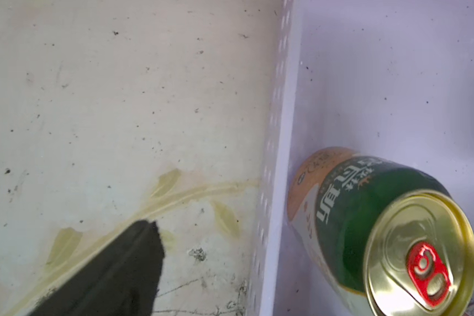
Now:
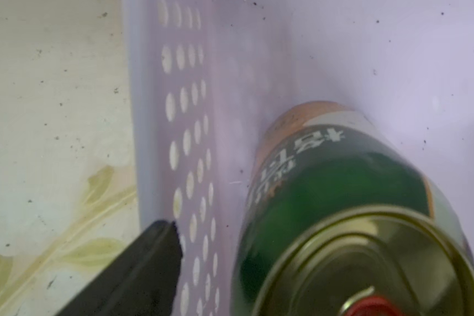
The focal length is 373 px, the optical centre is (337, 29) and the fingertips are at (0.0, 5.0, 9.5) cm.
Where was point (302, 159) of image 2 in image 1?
[378, 167]
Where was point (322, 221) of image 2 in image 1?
[408, 193]
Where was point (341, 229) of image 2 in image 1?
[414, 200]
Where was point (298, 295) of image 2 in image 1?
[388, 233]
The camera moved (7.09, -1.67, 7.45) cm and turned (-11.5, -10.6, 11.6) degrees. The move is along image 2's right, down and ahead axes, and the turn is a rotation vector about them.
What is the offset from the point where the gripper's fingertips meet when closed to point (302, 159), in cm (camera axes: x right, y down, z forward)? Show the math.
Match in image 1: (378, 167)
Lens distortion: small
Corrected for the turn = (378, 167) rotated by (11.5, 10.6, -11.6) degrees = (466, 73)
Parallax in x = 466 - 302 = 164 px
Pixels from centre = 466 - 337 = 129 px
Depth = (focal length · move right - pixels from centre · move ahead) / parallax = (373 · 7.09 - 129 · 7.45) / 164 = (2644.57 - 961.05) / 164 = 1683.52 / 164 = 10.3 cm
Right of the camera ≈ -1.0 cm
Down from the camera ≈ 3.3 cm
Offset = (right, down, depth) - fingertips = (-1.0, 3.3, 10.3) - (0.0, 5.0, 9.5) = (-1.0, -1.7, 0.8) cm
Between the fingers? maybe
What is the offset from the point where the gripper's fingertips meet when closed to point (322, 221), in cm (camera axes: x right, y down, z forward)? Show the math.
Match in image 1: (408, 193)
Lens distortion: small
Corrected for the turn = (408, 193) rotated by (11.5, 10.6, -11.6) degrees = (501, 93)
Parallax in x = 501 - 322 = 179 px
Pixels from centre = 501 - 337 = 164 px
Depth = (focal length · move right - pixels from centre · move ahead) / parallax = (373 · 7.09 - 164 · 7.45) / 179 = (2644.57 - 1221.8) / 179 = 1422.77 / 179 = 7.9 cm
Right of the camera ≈ -0.3 cm
Down from the camera ≈ 3.8 cm
Offset = (right, down, depth) - fingertips = (-0.3, 3.8, 7.9) - (0.0, 5.0, 9.5) = (-0.3, -1.2, -1.6) cm
Between the fingers? no
